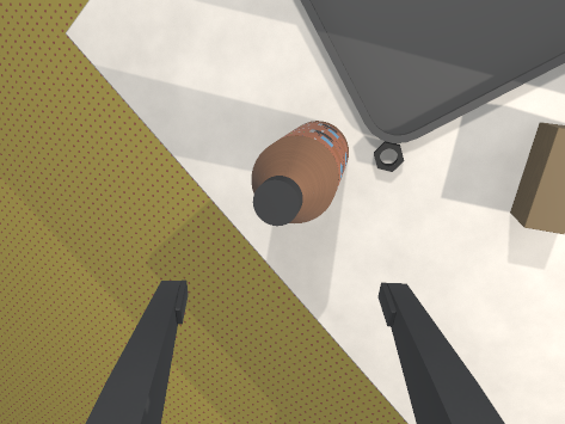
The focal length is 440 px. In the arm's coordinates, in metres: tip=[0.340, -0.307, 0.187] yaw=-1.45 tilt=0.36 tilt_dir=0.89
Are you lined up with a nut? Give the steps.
Nut: pixel (392, 165)
Going straight down, the gripper lands at: (332, 180)
Error right in the picture: about 0.045 m
Error up in the picture: about -0.011 m, after correcting for the viewing angle (in raw pixels, the point is above the landing spot)
Picture right, in the arm's axes = (cos(yaw), sin(yaw)) = (cos(-1.45), sin(-1.45)) = (0.121, -0.993)
Picture up, in the arm's axes = (-sin(yaw), cos(yaw)) = (0.993, 0.121)
Move = error right * picture right + error up * picture up = 0.045 * (0.121, -0.993) + (-0.011) * (0.993, 0.121) = (-0.005, -0.046) m
Target = tip + move = (0.340, -0.307) + (-0.005, -0.046) = (0.335, -0.353) m
Length of the move = sqrt((-0.005)^2 + (-0.046)^2) = 0.046 m
Lined up (within 0.02 m)? 0.046 >= 0.02, so no
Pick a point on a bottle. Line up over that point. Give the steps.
Bottle: pixel (304, 169)
Going straight down, the gripper lands at: (332, 180)
Error right in the picture: about -0.018 m
Error up in the picture: about 0.011 m
Picture right, in the arm's axes = (cos(yaw), sin(yaw)) = (cos(-1.45), sin(-1.45)) = (0.121, -0.993)
Picture up, in the arm's axes = (-sin(yaw), cos(yaw)) = (0.993, 0.121)
Move = error right * picture right + error up * picture up = -0.018 * (0.121, -0.993) + 0.011 * (0.993, 0.121) = (0.009, 0.019) m
Target = tip + move = (0.340, -0.307) + (0.009, 0.019) = (0.349, -0.288) m
Length of the move = sqrt(0.009^2 + 0.019^2) = 0.021 m
Lined up before moving (within 0.02 m)? 0.021 >= 0.02, so no
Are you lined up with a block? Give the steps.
Block: pixel (544, 183)
Going straight down, the gripper lands at: (332, 180)
Error right in the picture: about 0.167 m
Error up in the picture: about -0.012 m
Picture right, in the arm's axes = (cos(yaw), sin(yaw)) = (cos(-1.45), sin(-1.45)) = (0.121, -0.993)
Picture up, in the arm's axes = (-sin(yaw), cos(yaw)) = (0.993, 0.121)
Move = error right * picture right + error up * picture up = 0.167 * (0.121, -0.993) + (-0.012) * (0.993, 0.121) = (0.008, -0.167) m
Target = tip + move = (0.340, -0.307) + (0.008, -0.167) = (0.348, -0.474) m
Length of the move = sqrt(0.008^2 + (-0.167)^2) = 0.167 m
Lined up (within 0.02 m)? 0.167 >= 0.02, so no
